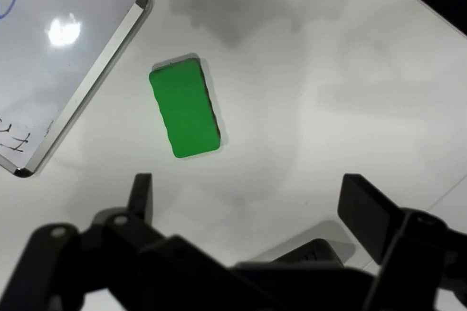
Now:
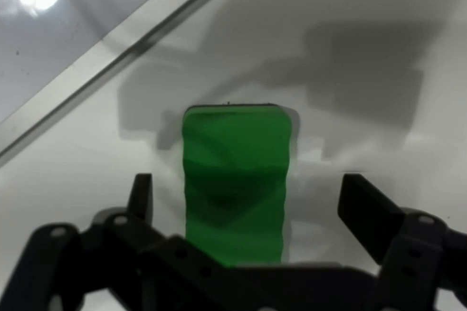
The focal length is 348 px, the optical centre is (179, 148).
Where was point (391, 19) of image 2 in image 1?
[229, 3]
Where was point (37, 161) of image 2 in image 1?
[89, 116]
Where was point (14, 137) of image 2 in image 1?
[76, 105]
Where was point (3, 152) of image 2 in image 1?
[73, 115]
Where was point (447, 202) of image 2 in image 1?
[293, 84]
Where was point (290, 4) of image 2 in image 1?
[182, 10]
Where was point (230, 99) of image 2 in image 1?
[169, 61]
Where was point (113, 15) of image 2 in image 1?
[106, 37]
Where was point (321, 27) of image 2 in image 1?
[199, 16]
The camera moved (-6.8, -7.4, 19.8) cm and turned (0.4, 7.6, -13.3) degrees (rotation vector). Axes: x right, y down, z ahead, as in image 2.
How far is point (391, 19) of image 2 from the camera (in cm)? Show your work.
Match in image 1: (229, 3)
Lens distortion: small
With the camera's turn undone = (229, 3) rotated by (-0.4, -7.6, 13.3) degrees = (214, 18)
Disparity in x = 214 - 391 = -177 px
Pixels from centre = 214 - 179 = 35 px
Depth = (focal length * move right - pixels from centre * move ahead) / disparity = (348 * (-6.8) - 35 * 19.8) / (-177) = (-2366.4 - 693) / (-177) = -3059.4 / (-177) = 17.3 cm
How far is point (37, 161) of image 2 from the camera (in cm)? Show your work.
Match in image 1: (89, 116)
Lens distortion: small
With the camera's turn undone = (89, 116) rotated by (-0.4, -7.6, 13.3) degrees = (48, 91)
Disparity in y = 91 - 161 = -70 px
Pixels from centre = 91 - 148 = -57 px
Depth = (focal length * move down - pixels from centre * move ahead) / disparity = (348 * (-7.4) - (-57) * 19.8) / (-70) = (-2575.2 - (-1128.6)) / (-70) = -1446.6 / (-70) = 20.7 cm
